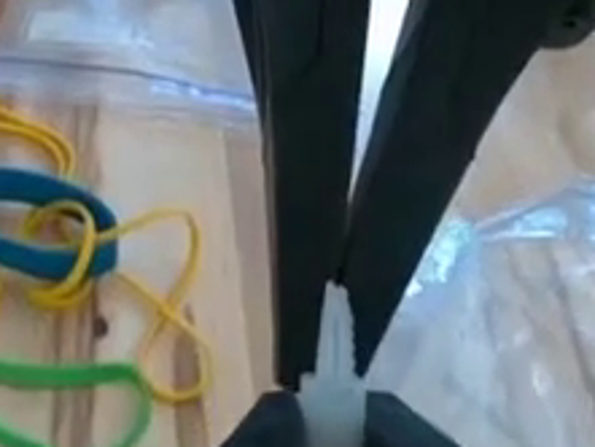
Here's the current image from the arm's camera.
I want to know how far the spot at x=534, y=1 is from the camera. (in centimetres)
About 11.2 cm

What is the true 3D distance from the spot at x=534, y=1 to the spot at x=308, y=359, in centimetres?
About 5.3 cm

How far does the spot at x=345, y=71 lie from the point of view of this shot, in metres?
About 0.111 m

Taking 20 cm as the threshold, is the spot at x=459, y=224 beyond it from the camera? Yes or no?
Yes

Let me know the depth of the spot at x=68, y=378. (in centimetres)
About 26.7 cm

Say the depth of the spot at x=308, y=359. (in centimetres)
About 11.0 cm

